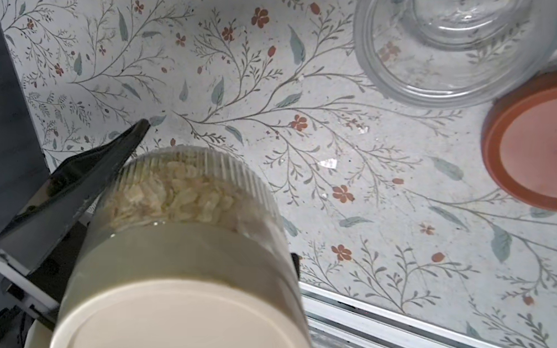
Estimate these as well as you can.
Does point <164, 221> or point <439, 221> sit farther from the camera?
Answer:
point <439, 221>
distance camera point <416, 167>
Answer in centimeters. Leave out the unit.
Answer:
34.6
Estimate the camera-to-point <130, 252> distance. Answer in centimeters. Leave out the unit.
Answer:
9.8
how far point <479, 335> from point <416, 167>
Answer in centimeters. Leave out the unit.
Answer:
15.5
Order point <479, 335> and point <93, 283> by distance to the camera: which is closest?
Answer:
point <93, 283>
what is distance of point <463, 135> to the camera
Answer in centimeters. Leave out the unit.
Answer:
32.3
